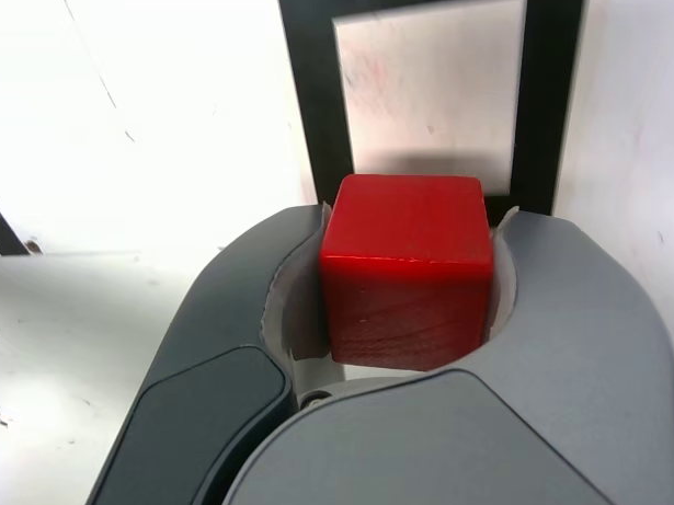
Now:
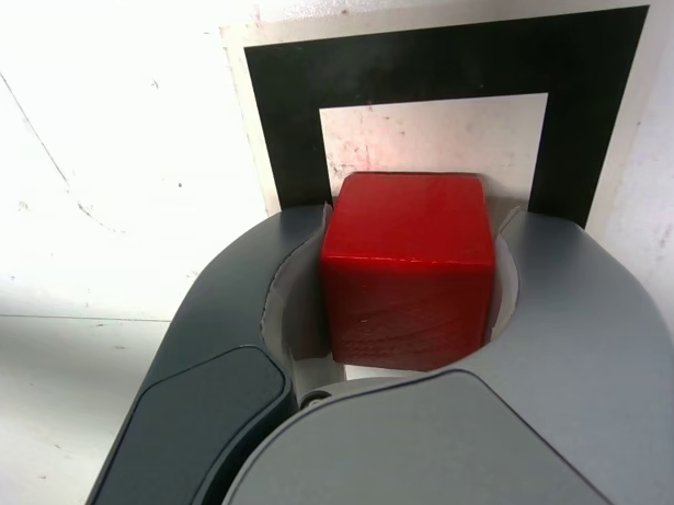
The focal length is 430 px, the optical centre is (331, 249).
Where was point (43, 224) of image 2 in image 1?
[91, 152]
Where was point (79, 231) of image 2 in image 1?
[123, 158]
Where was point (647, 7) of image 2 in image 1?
out of view
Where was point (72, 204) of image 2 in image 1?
[119, 129]
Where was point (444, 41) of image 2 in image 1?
out of view
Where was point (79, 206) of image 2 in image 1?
[125, 131]
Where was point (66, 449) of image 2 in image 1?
[95, 407]
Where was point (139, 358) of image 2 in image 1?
[171, 295]
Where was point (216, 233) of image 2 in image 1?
[247, 151]
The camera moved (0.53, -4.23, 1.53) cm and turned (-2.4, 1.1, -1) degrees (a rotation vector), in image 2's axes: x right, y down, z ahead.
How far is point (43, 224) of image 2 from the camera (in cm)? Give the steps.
Match in image 1: (91, 152)
Lens distortion: small
Corrected for the turn = (91, 152) rotated by (2.4, -1.1, 1) degrees = (79, 127)
Shift in y = 127 − 224 = -97 px
Pixels from centre = 127 − 249 = -122 px
Depth = (focal length × move down − pixels from centre × move ahead) / shift = (430 × (-4.23) − (-122) × 1.53) / (-97) = (-1818.9 − (-186.66)) / (-97) = -1632.24 / (-97) = 16.8 cm
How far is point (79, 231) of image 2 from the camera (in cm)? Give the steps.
Match in image 1: (123, 158)
Lens distortion: small
Corrected for the turn = (123, 158) rotated by (2.4, -1.1, 1) degrees = (112, 134)
Shift in y = 134 − 231 = -97 px
Pixels from centre = 134 − 249 = -115 px
Depth = (focal length × move down − pixels from centre × move ahead) / shift = (430 × (-4.23) − (-115) × 1.53) / (-97) = (-1818.9 − (-175.95)) / (-97) = -1642.95 / (-97) = 16.9 cm
